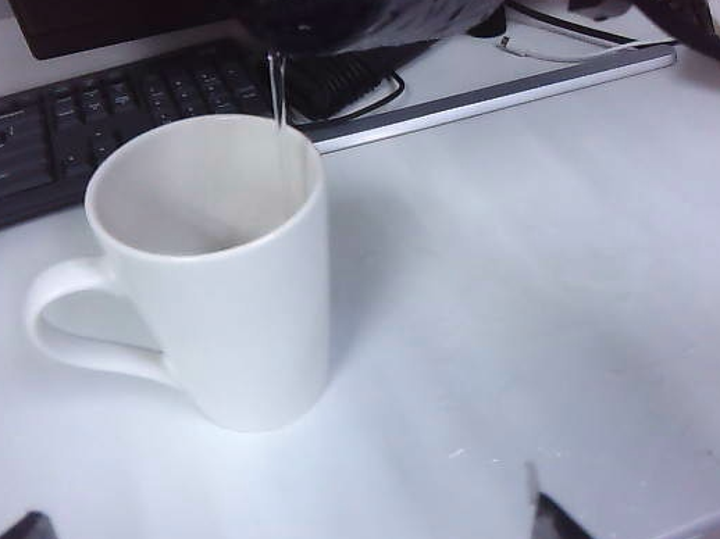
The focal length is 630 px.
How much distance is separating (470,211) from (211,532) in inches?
9.22

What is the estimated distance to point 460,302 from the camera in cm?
34.2

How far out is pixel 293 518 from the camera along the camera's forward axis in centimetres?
26.5

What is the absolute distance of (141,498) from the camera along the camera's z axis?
27.4 centimetres

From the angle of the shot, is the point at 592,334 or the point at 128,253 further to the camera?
the point at 592,334

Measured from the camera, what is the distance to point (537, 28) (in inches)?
21.50

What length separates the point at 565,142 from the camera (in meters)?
0.44

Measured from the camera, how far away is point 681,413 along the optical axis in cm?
29.2

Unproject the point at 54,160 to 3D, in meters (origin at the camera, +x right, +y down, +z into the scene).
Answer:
(-0.195, -0.070, 0.403)

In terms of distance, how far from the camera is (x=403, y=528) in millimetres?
261

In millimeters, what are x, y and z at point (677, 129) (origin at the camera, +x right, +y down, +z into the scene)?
(218, -96, 440)

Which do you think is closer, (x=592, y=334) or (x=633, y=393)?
(x=633, y=393)

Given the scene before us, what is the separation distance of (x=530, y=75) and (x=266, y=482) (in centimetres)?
37.1

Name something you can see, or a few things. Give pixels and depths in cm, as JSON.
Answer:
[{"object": "keyboard", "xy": [47, 129], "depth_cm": 42.9}]

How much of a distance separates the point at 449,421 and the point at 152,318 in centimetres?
14.3

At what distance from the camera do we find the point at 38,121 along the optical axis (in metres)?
0.43

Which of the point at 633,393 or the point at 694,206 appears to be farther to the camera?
the point at 694,206

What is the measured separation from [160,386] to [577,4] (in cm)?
25.1
